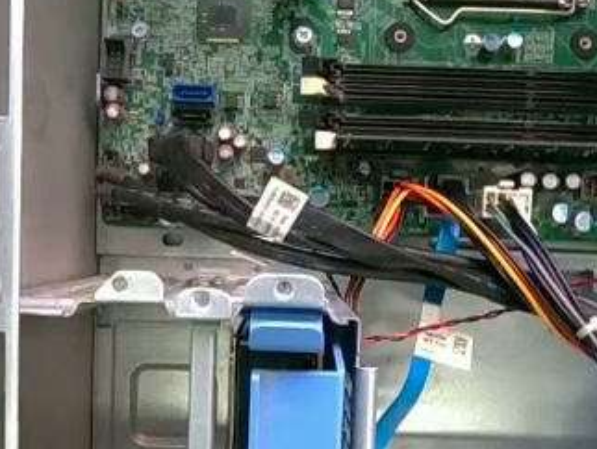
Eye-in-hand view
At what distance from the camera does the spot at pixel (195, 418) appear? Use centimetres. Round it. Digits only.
16
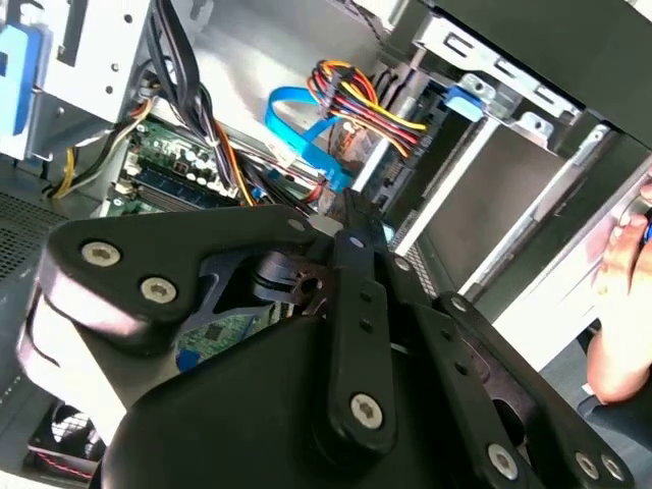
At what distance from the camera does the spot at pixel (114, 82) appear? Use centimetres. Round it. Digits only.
17
